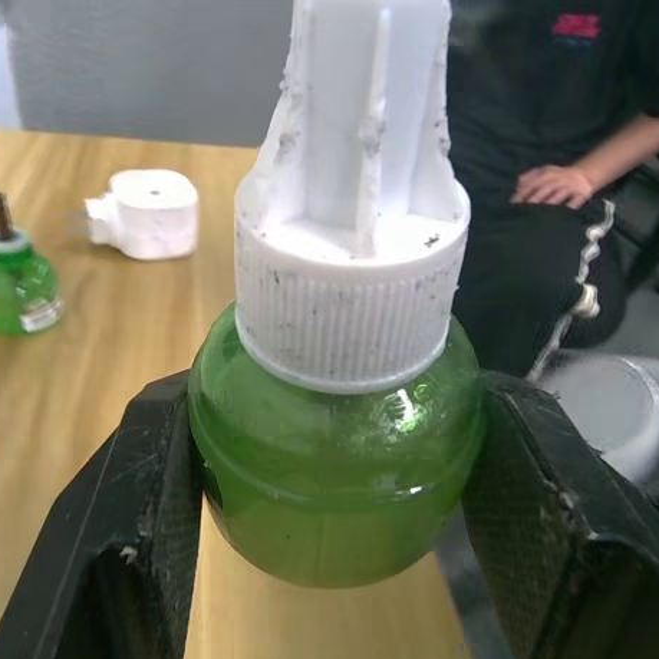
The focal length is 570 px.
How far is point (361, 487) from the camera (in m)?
0.066
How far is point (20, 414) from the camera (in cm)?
29.1
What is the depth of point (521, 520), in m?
0.068
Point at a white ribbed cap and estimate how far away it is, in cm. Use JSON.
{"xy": [351, 307], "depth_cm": 5.7}
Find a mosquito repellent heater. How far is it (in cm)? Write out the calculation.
Location: (148, 214)
Edge pixels: (86, 215), (197, 215)
Size in the image = 197 - 86 = 111 px
Actual size ≈ 7.6 cm
Depth = focal length · actual size / size in the image = 570 · 7.6 / 111 = 39.0 cm
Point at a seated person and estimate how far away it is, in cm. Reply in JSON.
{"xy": [567, 144], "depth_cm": 89.4}
